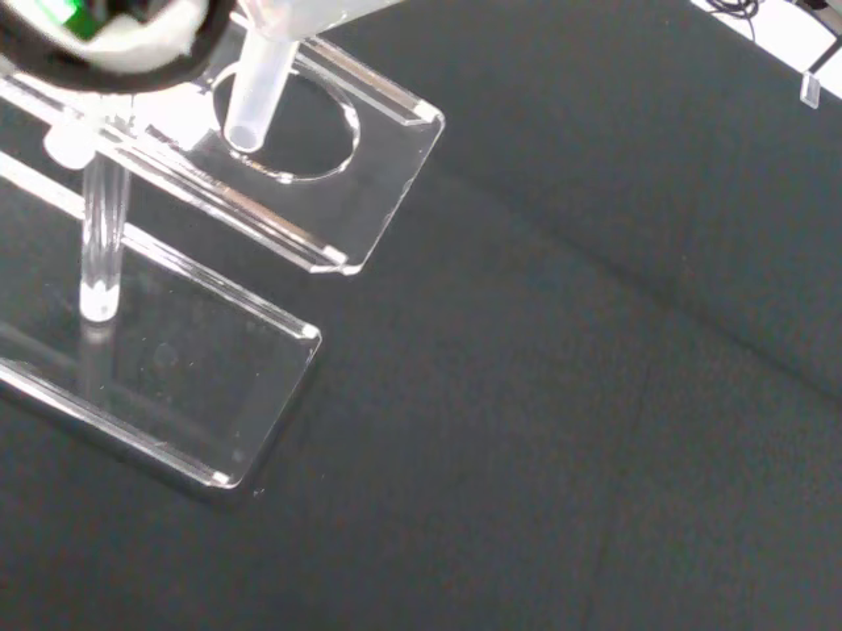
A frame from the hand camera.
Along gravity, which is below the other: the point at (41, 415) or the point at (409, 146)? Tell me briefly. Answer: The point at (41, 415) is lower.
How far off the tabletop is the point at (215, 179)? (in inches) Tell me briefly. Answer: It's 7.3 inches up.
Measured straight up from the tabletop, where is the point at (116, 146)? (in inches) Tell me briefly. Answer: Its height is 7.2 inches.
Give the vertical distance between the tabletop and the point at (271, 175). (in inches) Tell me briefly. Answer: Its height is 7.4 inches.
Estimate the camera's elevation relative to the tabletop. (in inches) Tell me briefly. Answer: The camera is at 14.8 inches.
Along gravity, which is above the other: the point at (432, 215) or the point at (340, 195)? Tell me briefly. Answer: It's the point at (340, 195).
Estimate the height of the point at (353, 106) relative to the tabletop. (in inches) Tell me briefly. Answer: Its height is 7.3 inches.
